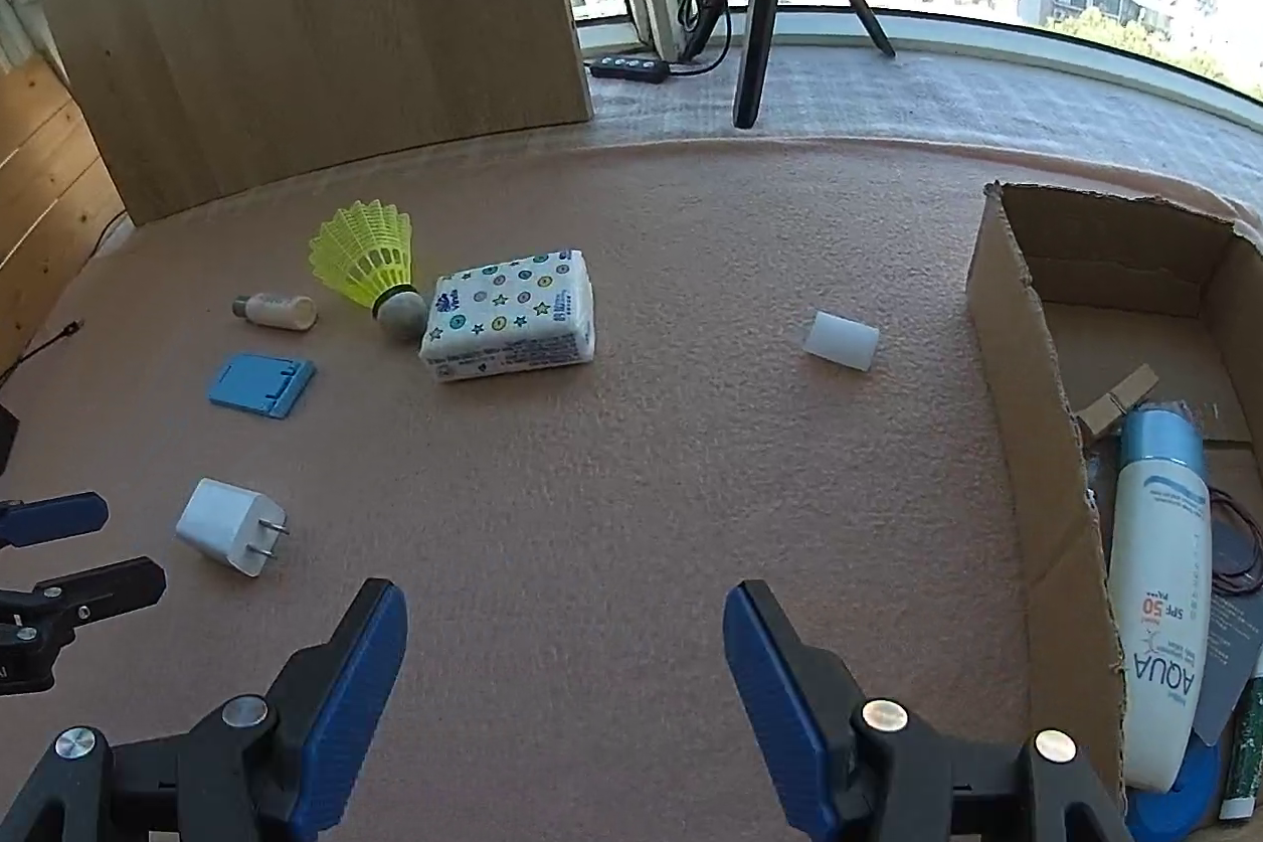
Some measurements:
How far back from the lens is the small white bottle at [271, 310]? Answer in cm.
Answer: It's 34.6 cm away.
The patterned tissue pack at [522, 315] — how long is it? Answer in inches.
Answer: 3.0 in, roughly.
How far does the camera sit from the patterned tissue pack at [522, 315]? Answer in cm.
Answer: 26.5 cm.
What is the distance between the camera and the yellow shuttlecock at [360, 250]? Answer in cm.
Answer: Maybe 30.9 cm.
